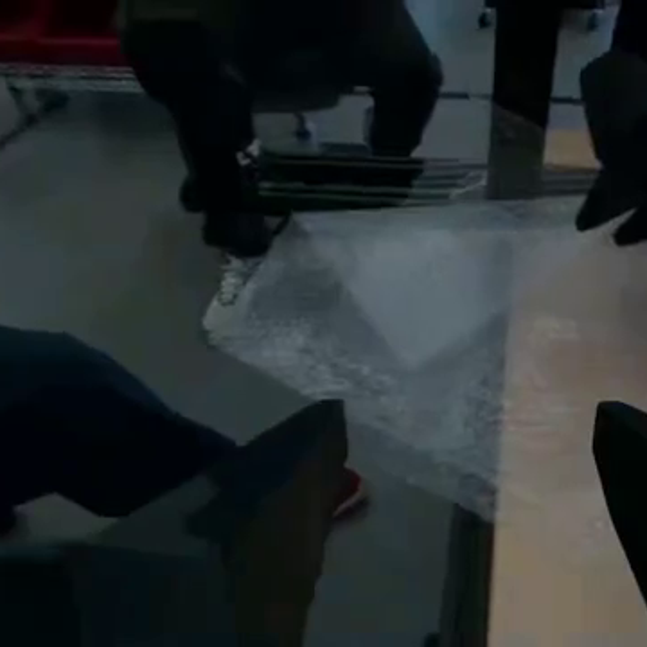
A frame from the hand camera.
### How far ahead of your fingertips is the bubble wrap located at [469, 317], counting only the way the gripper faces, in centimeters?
Looks like 27.6 centimeters.

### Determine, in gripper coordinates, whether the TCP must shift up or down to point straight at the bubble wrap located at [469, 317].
It's down.

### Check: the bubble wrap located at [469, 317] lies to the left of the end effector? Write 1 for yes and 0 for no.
0

